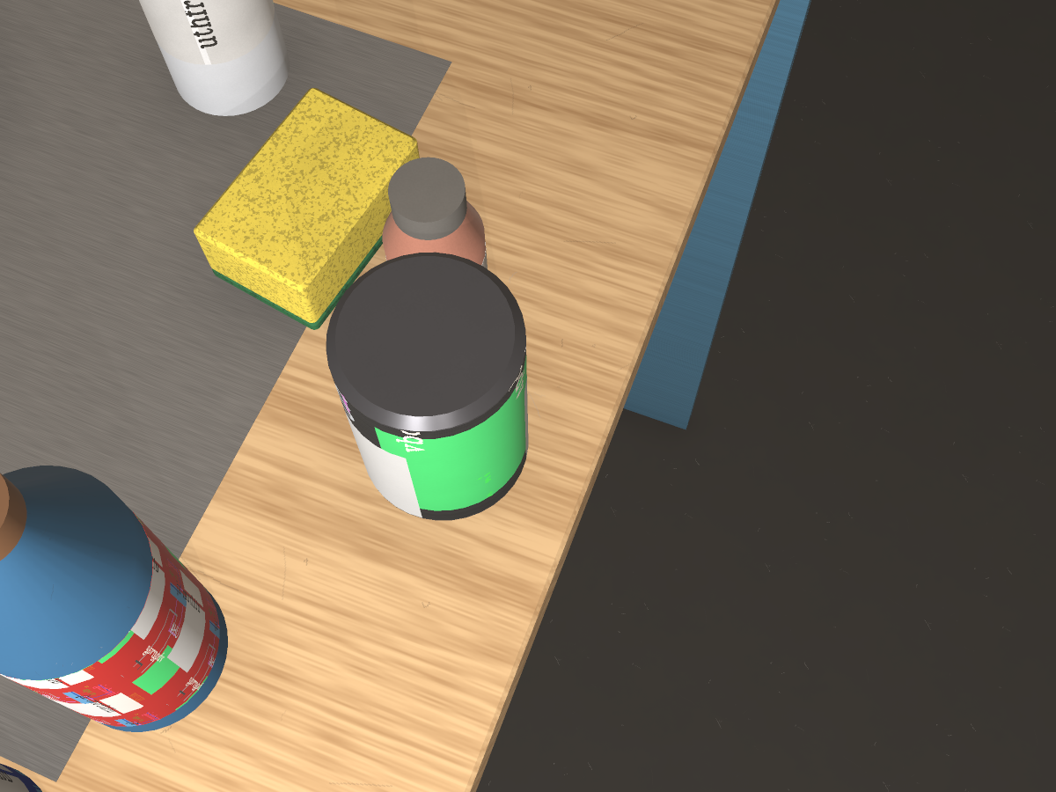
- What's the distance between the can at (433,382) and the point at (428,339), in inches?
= 0.7
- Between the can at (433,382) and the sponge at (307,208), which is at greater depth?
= sponge
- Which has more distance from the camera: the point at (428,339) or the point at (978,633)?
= point at (978,633)
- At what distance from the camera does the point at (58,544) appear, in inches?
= 14.6
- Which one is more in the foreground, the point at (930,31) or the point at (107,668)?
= point at (107,668)
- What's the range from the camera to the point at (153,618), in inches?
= 16.4
